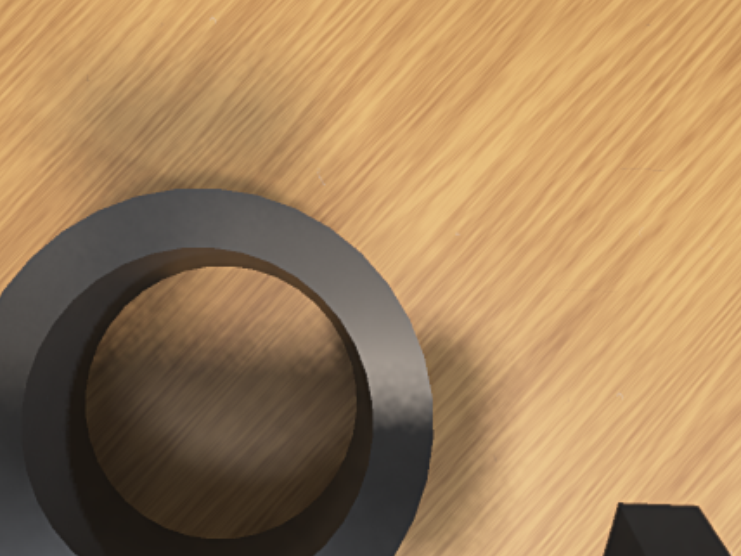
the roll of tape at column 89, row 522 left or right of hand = left
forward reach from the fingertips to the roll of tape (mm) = 54
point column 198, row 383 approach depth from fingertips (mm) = 96
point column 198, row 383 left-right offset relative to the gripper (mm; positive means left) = 20
